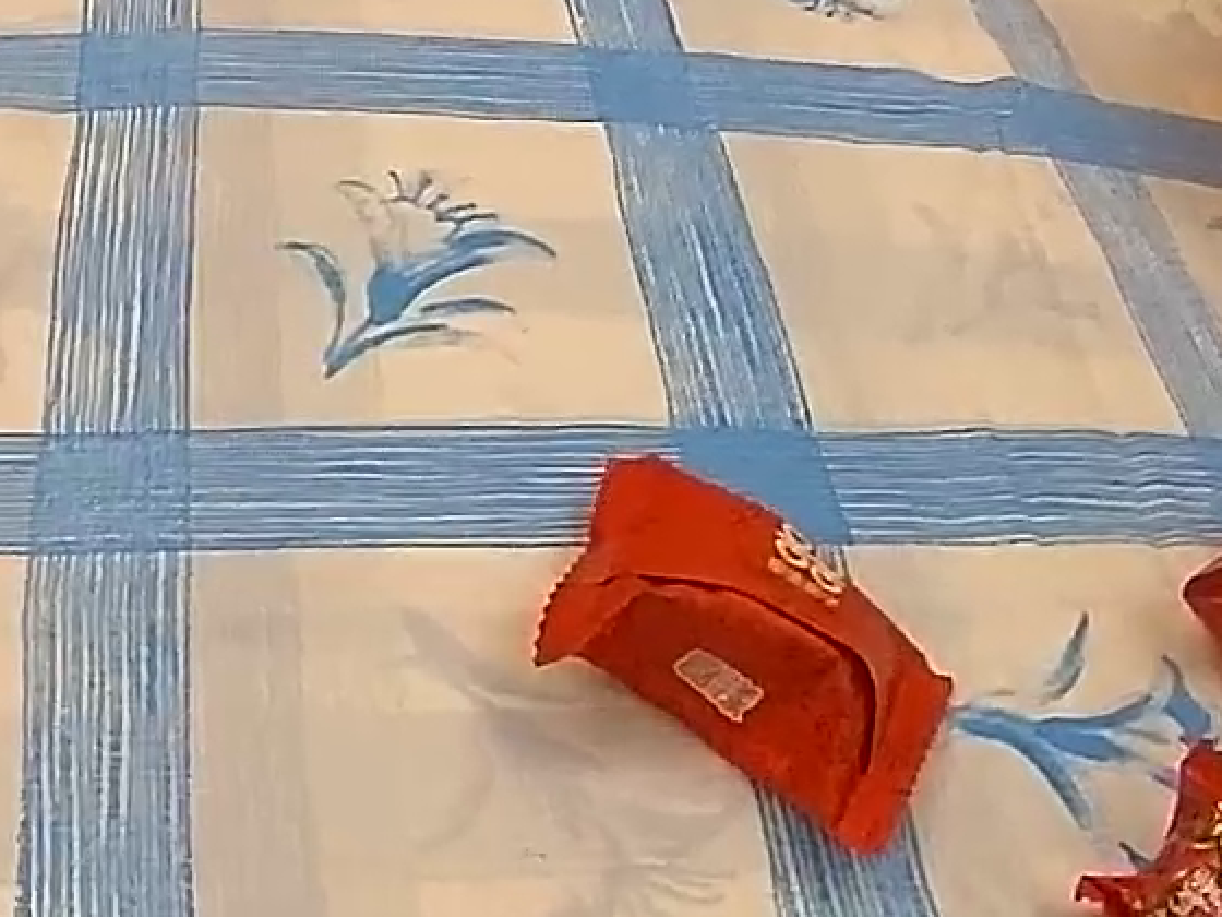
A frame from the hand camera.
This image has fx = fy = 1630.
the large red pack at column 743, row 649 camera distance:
24.5 cm
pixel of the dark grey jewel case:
Can't see any dark grey jewel case
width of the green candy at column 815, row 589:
Not found
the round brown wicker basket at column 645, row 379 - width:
Not visible
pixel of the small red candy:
column 1203, row 874
